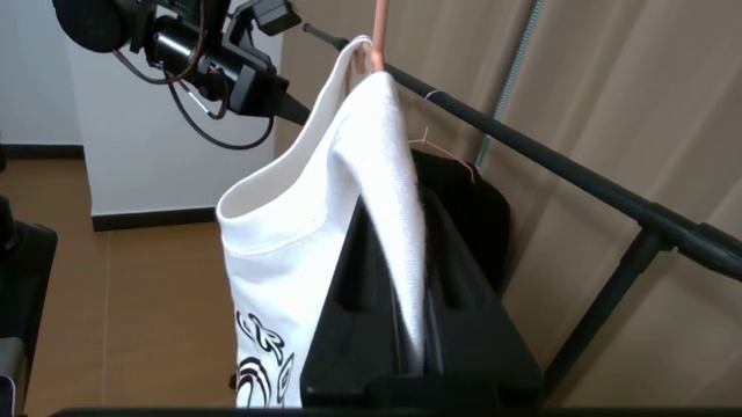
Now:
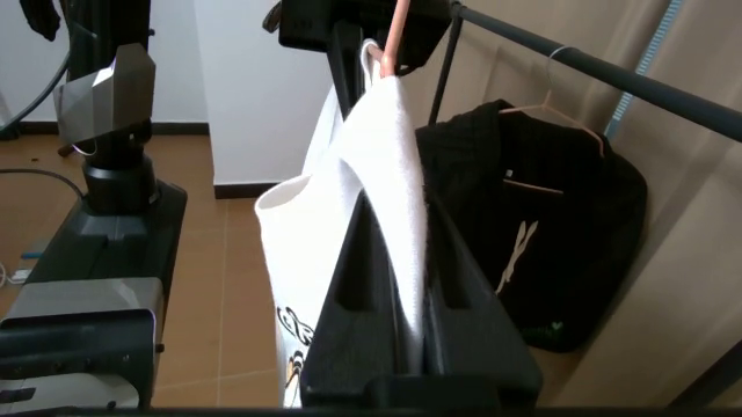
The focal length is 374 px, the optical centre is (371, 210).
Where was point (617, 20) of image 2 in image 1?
[479, 67]
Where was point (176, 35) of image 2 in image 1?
[38, 46]
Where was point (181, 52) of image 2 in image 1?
[45, 66]
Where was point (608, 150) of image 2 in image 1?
[477, 177]
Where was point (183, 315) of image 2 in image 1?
[52, 372]
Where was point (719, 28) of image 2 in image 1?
[548, 82]
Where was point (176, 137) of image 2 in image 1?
[40, 162]
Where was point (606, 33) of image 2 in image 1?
[472, 77]
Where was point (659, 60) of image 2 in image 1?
[511, 103]
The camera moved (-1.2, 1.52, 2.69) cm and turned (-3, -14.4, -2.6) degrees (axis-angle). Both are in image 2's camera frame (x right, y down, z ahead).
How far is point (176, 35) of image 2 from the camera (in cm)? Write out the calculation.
In image 1: (38, 46)
Lens distortion: too large to triangulate
Depth by eye ~ 198.6 cm
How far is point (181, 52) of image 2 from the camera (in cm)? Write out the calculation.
In image 1: (45, 66)
Lens distortion: too large to triangulate
Depth by eye ~ 204.5 cm
